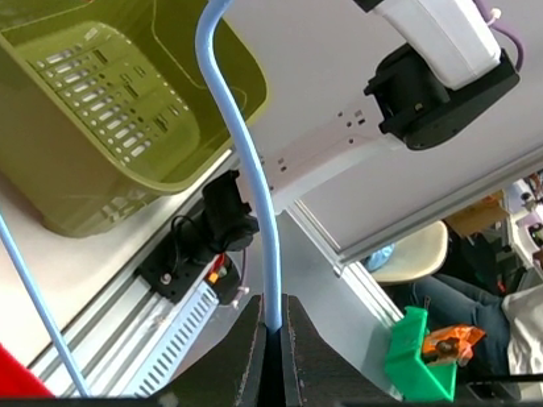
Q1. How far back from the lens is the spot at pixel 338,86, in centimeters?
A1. The camera is 86.7 cm from the spot at pixel 338,86.

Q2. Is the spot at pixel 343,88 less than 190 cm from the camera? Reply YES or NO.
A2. YES

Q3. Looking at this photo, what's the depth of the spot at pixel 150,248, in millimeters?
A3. The spot at pixel 150,248 sits about 684 mm away.

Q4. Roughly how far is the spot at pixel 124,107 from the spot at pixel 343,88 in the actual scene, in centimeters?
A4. Roughly 35.2 cm in a straight line.

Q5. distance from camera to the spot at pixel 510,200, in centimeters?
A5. I'd estimate 220.1 cm.

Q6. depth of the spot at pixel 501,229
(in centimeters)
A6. Somewhere near 207.6 cm.

